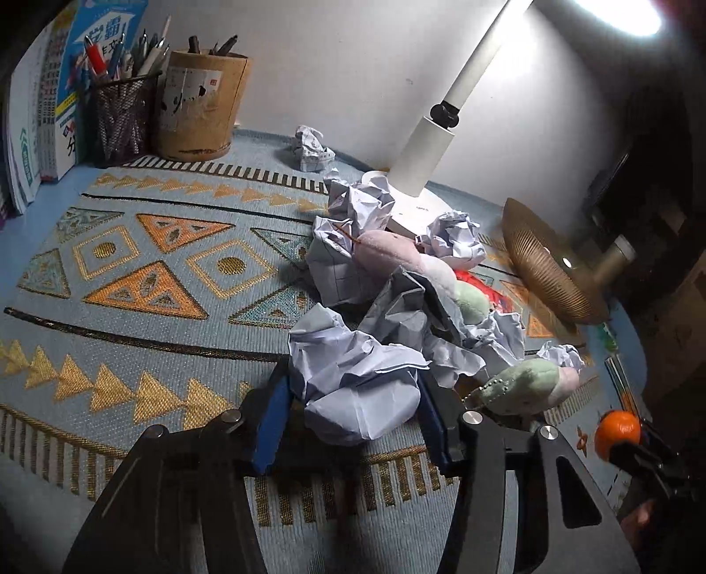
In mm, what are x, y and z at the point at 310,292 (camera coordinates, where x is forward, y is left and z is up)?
(182, 27, 2)

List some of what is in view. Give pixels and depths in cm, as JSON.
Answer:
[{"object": "lamp", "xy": [414, 186], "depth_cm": 31.9}]

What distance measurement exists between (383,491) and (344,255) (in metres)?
0.14

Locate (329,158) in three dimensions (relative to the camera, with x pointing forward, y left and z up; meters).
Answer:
(0.295, 0.024, 0.163)

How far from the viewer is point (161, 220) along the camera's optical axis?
168 mm

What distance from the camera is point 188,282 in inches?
5.80

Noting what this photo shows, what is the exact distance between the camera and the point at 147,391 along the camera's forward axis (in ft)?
0.32

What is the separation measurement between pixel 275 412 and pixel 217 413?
0.155 feet

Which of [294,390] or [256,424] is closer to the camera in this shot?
[256,424]

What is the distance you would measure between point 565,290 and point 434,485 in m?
0.29

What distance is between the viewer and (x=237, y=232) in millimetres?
191

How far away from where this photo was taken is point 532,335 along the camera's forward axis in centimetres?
27.1

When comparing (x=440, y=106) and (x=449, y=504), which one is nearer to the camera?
(x=449, y=504)

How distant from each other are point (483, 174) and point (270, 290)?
42.4cm

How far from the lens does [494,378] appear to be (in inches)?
5.66

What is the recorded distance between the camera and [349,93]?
0.28 metres

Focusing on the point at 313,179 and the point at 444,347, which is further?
the point at 313,179

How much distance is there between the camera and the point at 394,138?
340 millimetres
